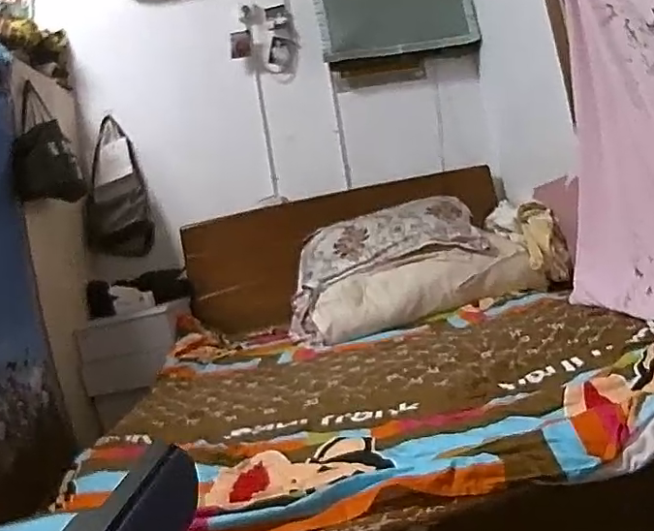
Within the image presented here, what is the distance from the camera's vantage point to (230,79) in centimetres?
266.0

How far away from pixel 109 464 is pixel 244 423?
324 millimetres

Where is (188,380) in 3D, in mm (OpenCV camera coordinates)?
(-448, 358, 1843)

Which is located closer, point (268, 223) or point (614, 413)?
point (614, 413)

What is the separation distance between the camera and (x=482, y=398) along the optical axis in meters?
1.044

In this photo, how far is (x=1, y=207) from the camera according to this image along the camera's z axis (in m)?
1.738

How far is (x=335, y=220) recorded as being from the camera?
2.577 m

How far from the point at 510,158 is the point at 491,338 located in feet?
4.032

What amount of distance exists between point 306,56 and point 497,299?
146.0cm

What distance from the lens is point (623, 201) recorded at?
1489 mm

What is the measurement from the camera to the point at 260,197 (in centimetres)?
267.6

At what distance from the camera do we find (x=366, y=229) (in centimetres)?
226.8

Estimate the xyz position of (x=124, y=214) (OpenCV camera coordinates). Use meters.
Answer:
(-0.917, -0.226, 2.573)

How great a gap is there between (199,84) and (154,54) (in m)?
0.285

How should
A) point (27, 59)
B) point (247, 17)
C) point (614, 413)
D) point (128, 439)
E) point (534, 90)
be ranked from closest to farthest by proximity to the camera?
point (614, 413), point (128, 439), point (534, 90), point (27, 59), point (247, 17)

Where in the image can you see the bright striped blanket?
(444, 405)

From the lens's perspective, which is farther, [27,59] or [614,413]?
[27,59]

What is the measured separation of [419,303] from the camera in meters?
2.008
